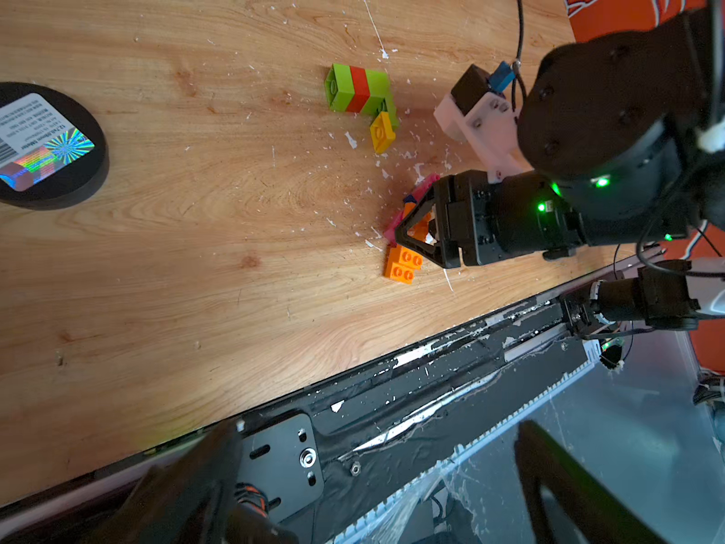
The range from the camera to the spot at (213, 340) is 260mm.
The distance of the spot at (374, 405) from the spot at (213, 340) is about 163mm.
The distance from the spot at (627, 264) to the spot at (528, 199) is 526mm.
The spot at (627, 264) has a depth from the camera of 570mm.
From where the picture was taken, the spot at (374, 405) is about 310mm away.
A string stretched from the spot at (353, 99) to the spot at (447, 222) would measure 185mm.
